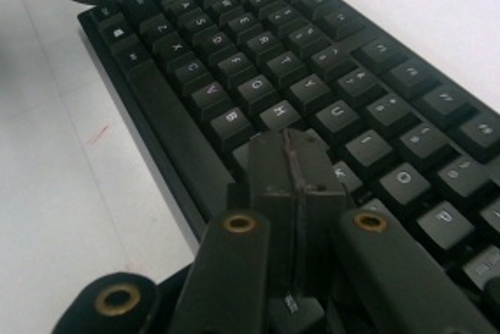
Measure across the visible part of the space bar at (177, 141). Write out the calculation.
Physical size ≈ 1.7 cm
Endpoints: (165, 149), (199, 129)
Size in pixels = √((199 − 165)² + (149 − 129)²) = 39 px
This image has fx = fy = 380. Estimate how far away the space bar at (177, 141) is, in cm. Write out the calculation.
Distance from the camera = focal length × physical size ÷ size in pixels = 380 × 1.7 ÷ 39 = 16.6 cm
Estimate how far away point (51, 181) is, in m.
0.176
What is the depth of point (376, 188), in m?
0.139
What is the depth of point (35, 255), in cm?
15.6
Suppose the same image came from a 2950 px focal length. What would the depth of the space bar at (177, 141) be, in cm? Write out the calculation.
Distance from the camera = focal length × physical size ÷ size in pixels = 2950 × 1.7 ÷ 39 = 128.6 cm
